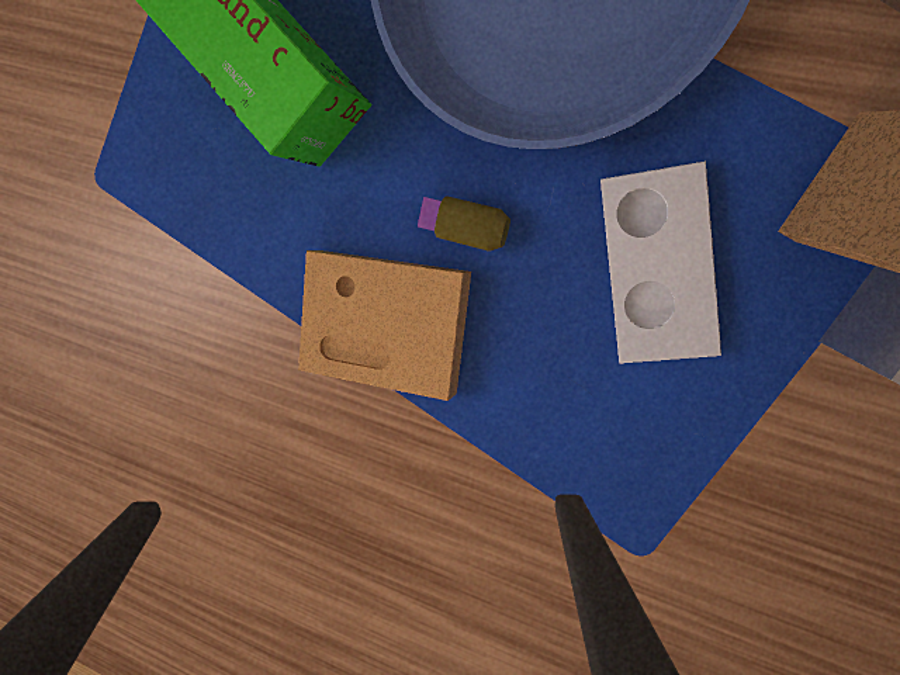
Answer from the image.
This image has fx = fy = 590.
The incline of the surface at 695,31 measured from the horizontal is 38°.
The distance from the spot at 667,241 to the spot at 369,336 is 16.7 cm.
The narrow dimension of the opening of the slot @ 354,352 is 1.5 cm.
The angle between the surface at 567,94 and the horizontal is 0°.
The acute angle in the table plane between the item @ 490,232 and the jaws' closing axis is 15°.
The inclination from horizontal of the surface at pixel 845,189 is 68°.
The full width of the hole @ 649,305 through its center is 2.4 cm.
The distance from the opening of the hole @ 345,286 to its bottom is 0.5 cm.
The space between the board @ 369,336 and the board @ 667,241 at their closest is 7.5 cm.
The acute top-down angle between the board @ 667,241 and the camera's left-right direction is 82°.
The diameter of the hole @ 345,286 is 1.2 cm.
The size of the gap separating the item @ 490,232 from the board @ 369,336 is 1.4 cm.
